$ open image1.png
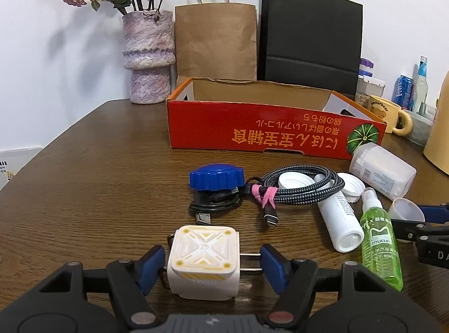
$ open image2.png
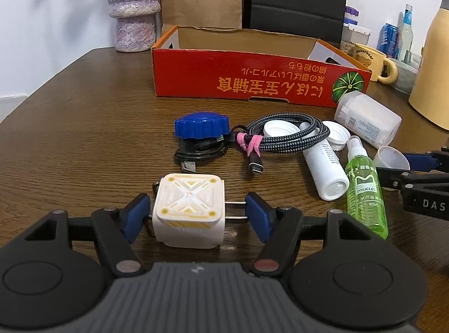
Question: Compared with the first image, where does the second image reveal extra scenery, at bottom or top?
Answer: Bottom.

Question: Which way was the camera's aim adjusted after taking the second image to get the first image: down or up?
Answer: Up.

